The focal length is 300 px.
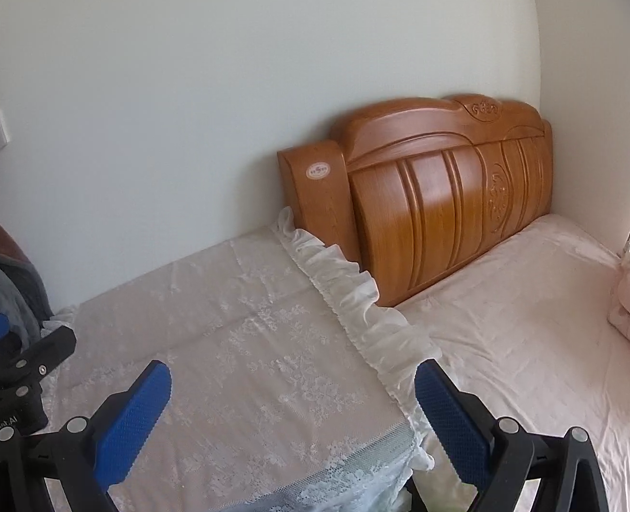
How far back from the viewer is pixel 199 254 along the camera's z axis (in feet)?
2.297

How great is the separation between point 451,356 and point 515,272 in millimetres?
499

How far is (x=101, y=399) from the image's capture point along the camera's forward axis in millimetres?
365

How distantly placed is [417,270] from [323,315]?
1.552 feet

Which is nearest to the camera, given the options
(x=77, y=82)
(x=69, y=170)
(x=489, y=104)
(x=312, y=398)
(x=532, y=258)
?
(x=312, y=398)

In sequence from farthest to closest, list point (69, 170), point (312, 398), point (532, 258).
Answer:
point (532, 258) > point (69, 170) > point (312, 398)

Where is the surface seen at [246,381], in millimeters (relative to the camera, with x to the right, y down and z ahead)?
(-98, 182, 396)

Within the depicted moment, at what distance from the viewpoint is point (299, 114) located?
674 millimetres

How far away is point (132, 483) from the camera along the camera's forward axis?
253 mm

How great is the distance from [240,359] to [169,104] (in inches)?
21.61

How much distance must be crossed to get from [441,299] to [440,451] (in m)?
0.483

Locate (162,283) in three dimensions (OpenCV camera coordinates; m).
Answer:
(-0.348, 0.060, 0.615)

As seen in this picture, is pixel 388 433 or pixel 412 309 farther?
pixel 412 309

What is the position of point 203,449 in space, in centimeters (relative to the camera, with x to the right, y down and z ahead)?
(-14.3, 25.2, 30.8)

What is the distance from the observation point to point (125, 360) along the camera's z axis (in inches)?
17.06

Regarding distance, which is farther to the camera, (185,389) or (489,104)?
(489,104)

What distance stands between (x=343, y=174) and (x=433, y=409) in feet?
2.086

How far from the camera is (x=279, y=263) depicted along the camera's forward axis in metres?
0.618

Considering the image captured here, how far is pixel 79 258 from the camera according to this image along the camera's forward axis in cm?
56.6

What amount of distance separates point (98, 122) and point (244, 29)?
1.273ft

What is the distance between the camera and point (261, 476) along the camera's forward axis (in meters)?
0.278

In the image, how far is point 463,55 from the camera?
2.565 feet

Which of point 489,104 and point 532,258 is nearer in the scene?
point 489,104
